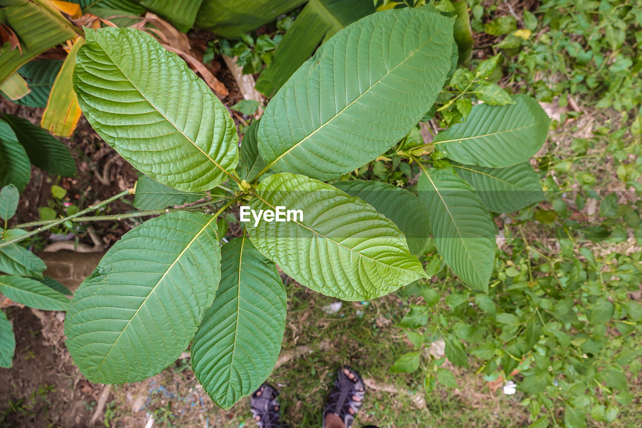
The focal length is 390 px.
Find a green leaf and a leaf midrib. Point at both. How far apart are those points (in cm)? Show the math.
Green leaf: pixel (358, 93), depth ≈ 32.2 cm
Leaf midrib: pixel (353, 100), depth ≈ 32.2 cm
Offset across the image ≈ 0.7 cm
Depth offset = 32.2 − 32.2 = 0.0 cm
Distance = √(offset across the image² + depth offset²) = √(0.7² + 0.0²) = 0.7 cm
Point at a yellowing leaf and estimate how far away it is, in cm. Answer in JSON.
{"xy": [63, 99], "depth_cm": 51.5}
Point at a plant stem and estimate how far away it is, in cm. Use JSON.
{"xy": [117, 217], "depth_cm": 38.5}
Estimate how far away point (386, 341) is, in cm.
77.1
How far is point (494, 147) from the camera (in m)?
0.455
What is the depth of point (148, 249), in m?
0.312
